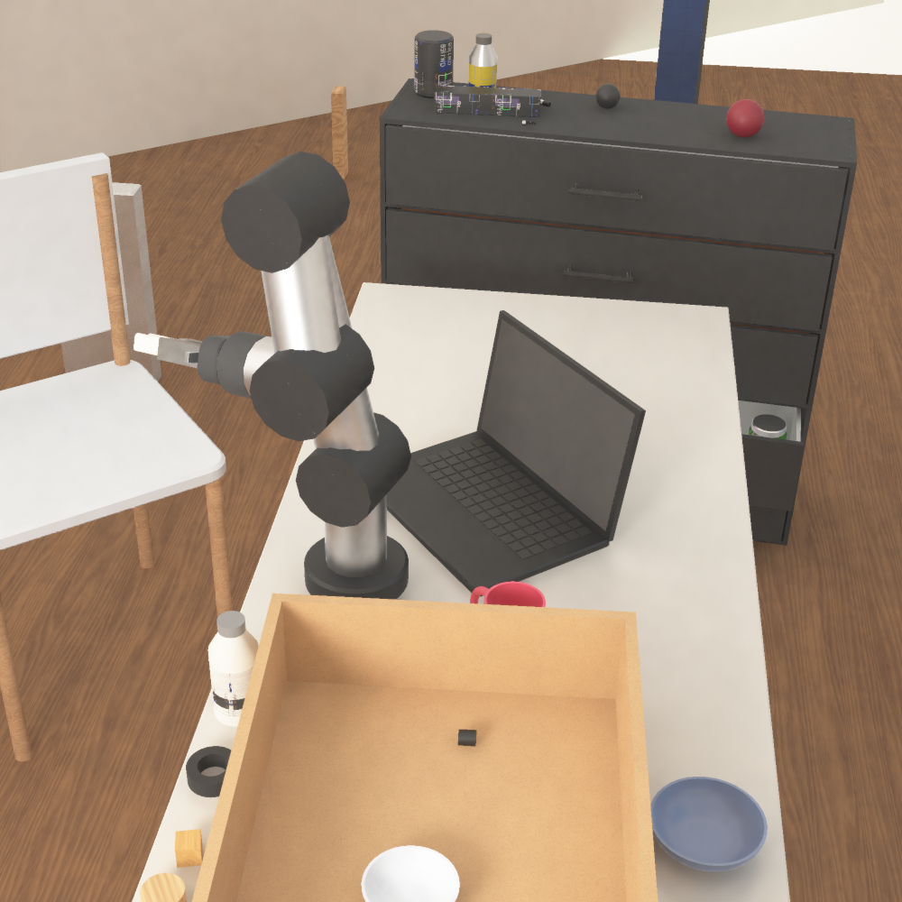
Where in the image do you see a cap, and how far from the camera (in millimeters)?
(466, 737), 1537 millimeters

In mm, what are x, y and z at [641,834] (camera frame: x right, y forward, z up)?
(173, 1295, -348)

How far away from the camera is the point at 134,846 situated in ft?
7.321

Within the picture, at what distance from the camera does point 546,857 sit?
1.420 metres

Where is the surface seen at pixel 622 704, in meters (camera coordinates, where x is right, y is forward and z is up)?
(0.183, 1.519, -0.270)

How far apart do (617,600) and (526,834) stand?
0.402m

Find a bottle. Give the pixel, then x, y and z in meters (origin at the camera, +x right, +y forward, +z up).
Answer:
[231, 666], at (-0.234, 1.521, -0.229)

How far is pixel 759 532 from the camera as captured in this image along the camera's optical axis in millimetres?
2903

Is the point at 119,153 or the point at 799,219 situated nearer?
the point at 799,219

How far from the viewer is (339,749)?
1540mm

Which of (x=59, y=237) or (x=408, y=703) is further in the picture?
(x=59, y=237)

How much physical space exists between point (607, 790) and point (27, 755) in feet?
4.089

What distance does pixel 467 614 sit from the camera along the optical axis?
1.559 meters

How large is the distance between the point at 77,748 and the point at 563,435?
42.03 inches

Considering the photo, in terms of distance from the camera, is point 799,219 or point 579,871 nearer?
point 579,871

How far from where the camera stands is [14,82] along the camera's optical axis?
4.332 meters

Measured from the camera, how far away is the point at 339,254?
403.1 cm

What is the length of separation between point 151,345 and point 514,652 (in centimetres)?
56.9

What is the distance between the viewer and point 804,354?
267.1 centimetres
